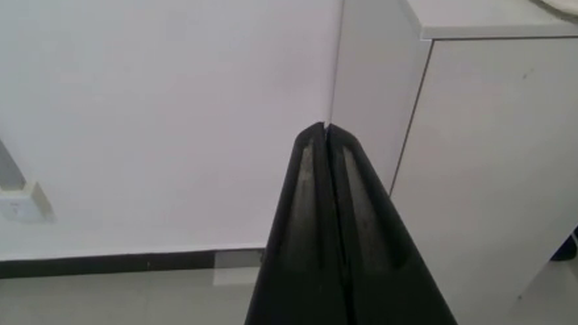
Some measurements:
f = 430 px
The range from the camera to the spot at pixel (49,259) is 973 mm.
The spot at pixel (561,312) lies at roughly 892 mm from the camera.
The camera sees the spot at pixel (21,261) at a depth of 968 mm.
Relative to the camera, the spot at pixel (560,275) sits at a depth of 940 mm.
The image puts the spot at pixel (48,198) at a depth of 846 mm.
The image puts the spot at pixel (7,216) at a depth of 830 mm.
